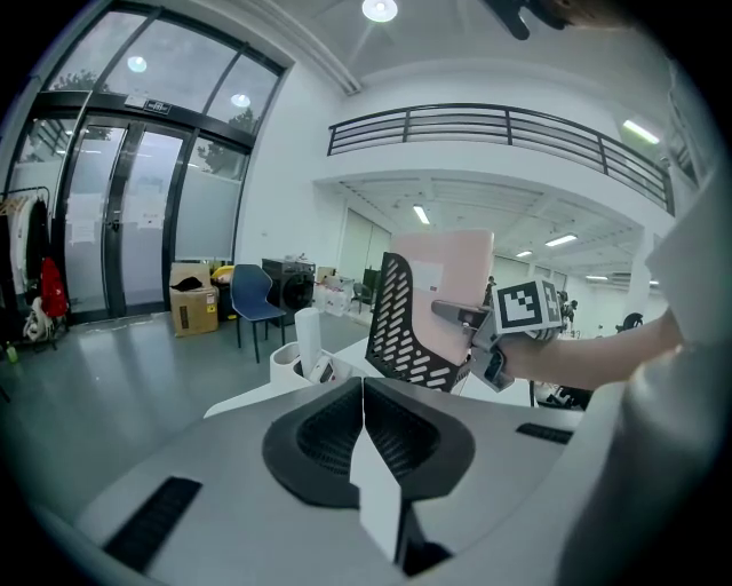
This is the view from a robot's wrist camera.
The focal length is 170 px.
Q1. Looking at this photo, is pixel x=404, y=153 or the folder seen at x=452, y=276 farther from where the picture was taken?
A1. I think pixel x=404, y=153.

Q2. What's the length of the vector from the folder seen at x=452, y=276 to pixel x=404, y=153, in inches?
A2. ~106.0 in

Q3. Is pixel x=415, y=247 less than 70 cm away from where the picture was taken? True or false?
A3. True

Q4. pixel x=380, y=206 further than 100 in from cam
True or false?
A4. True

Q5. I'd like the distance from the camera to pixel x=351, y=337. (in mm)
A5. I'd estimate 2427 mm.

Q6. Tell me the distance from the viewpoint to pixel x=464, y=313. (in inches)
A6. Roughly 9.3 in from the viewpoint.

